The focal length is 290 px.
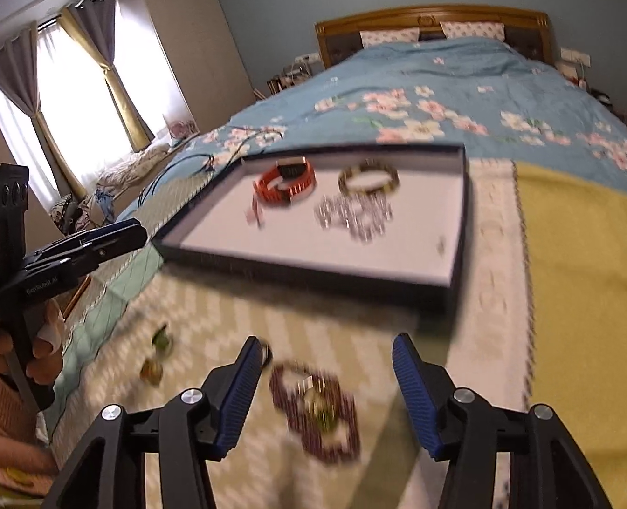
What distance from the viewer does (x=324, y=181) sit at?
31.5 centimetres

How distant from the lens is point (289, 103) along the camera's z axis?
1.141 m

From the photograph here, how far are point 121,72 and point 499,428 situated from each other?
9.682 feet

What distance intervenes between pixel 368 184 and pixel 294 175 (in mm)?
93

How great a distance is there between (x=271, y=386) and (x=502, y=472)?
0.138m

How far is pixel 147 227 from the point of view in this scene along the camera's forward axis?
1.298 feet

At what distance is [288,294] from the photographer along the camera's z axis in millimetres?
209

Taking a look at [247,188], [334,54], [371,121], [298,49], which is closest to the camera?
[247,188]

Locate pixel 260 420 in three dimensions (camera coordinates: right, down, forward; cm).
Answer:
(-3.1, 9.5, 14.2)

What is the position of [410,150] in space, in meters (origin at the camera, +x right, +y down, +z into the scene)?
(0.101, -0.111, 0.277)

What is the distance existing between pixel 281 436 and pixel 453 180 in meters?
0.262

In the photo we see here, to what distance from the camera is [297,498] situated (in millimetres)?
103

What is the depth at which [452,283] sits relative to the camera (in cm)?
14.6

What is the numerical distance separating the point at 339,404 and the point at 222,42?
10.220 feet

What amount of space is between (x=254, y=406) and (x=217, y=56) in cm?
299.2

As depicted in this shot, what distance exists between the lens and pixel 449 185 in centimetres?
24.9

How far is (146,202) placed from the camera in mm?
493

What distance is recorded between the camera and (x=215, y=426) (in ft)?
0.215

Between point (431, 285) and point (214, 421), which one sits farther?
point (431, 285)

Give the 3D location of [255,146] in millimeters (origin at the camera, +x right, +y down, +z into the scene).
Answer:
(-185, -341, 850)

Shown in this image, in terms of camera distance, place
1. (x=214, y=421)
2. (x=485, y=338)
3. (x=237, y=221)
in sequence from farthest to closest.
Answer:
(x=237, y=221)
(x=485, y=338)
(x=214, y=421)

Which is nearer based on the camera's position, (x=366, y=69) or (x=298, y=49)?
(x=366, y=69)

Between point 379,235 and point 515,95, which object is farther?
point 515,95
